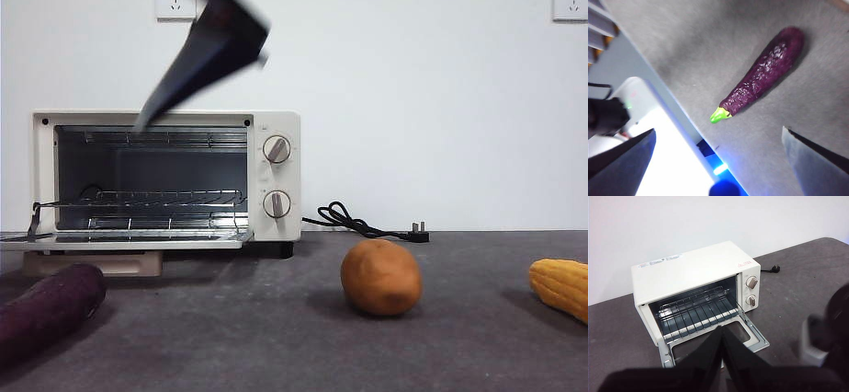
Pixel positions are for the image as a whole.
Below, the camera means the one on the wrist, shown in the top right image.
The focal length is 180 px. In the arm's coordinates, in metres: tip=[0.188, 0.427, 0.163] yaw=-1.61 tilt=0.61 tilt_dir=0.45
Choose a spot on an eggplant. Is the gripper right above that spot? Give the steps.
Eggplant: pixel (764, 71)
Spot straight below the gripper: (751, 130)
Gap right in the picture ≈ 0.023 m
Gap up in the picture ≈ 0.078 m
Picture right, in the arm's axes = (cos(yaw), sin(yaw)) = (cos(-1.61), sin(-1.61)) = (-0.039, -0.999)
Picture up, in the arm's axes = (-sin(yaw), cos(yaw)) = (0.999, -0.039)
Move = gap right × picture right + gap up × picture up = 0.023 × (-0.039, -0.999) + 0.078 × (0.999, -0.039) = (0.077, -0.026) m
Goal = tip + move = (0.188, 0.427) + (0.077, -0.026) = (0.265, 0.401) m
Distance to move = √(0.077² + (-0.026)²) = 0.081 m
Lined up (within 0.02 m)? 0.081 ≥ 0.02, so no
